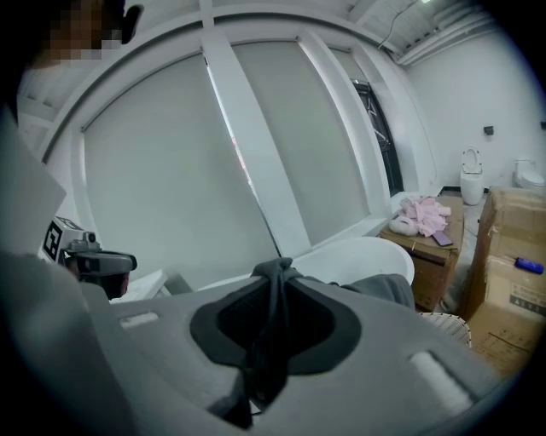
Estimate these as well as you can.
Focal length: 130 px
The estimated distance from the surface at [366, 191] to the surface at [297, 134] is 88.0 cm.
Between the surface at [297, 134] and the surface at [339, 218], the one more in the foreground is the surface at [297, 134].
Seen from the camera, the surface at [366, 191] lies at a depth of 114.6 cm.
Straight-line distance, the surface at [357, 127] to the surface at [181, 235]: 174.5 cm.
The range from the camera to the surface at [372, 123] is 130.4 cm.
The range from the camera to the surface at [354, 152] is 107.4 cm.
